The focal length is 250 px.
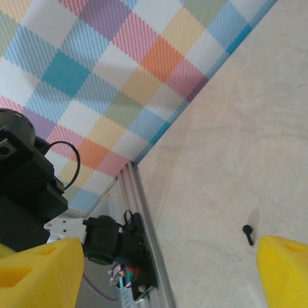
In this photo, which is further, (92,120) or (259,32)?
(92,120)

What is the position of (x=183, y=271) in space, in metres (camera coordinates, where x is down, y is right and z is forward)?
(0.216, 0.055, 0.459)

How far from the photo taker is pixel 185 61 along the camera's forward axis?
684 mm

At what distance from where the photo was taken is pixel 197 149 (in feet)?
1.91

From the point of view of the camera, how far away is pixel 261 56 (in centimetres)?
54.7

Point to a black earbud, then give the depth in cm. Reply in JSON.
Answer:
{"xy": [248, 232], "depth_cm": 38.5}

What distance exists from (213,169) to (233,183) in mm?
65

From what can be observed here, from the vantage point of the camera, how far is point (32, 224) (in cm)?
15.7

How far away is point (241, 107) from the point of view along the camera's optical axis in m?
0.53

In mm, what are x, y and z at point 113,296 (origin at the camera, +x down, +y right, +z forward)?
(342, -97, 602)

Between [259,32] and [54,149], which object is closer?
[259,32]

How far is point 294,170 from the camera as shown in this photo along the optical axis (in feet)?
1.24

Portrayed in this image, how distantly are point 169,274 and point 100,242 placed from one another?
0.483ft

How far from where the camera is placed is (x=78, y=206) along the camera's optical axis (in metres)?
0.88

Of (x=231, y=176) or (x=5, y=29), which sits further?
(x=5, y=29)

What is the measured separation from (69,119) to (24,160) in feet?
1.85

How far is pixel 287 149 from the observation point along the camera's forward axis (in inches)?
15.78

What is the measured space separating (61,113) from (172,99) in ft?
1.01
